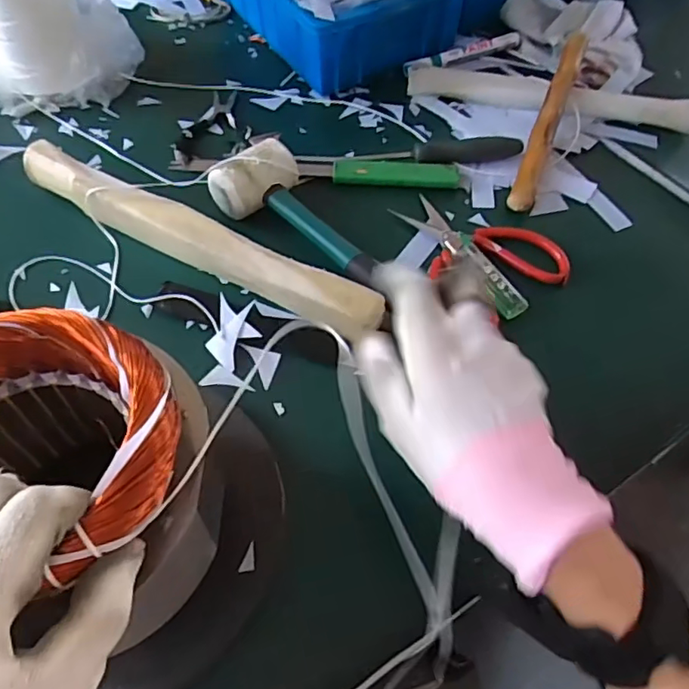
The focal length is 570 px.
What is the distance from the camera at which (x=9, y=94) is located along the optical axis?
1.841 ft

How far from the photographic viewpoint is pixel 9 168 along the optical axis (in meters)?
0.53

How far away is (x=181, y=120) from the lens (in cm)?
57.1

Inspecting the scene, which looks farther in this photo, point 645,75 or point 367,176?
point 645,75

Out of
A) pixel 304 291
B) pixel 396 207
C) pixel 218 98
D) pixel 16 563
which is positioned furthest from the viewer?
pixel 218 98

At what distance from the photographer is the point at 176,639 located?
12.33 inches

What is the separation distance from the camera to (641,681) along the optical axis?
240 mm

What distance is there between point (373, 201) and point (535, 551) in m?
0.36

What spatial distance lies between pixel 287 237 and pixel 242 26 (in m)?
0.34

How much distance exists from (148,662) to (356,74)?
0.55 m

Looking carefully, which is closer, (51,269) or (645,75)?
(51,269)

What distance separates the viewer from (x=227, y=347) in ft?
1.40

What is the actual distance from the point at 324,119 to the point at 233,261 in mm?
235

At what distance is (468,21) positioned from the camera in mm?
635

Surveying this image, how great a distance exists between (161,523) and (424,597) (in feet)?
0.52

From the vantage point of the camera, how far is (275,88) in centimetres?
61.2

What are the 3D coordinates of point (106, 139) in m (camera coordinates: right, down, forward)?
(-0.232, -0.200, 0.556)

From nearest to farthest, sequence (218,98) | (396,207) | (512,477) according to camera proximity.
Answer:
(512,477) → (396,207) → (218,98)

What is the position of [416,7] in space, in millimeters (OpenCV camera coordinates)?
(71, -330, 559)

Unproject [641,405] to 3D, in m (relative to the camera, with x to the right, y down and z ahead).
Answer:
(0.244, 0.050, 0.467)

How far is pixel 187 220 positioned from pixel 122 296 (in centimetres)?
7.9

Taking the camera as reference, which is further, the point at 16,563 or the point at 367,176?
the point at 367,176

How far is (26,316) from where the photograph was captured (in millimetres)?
265
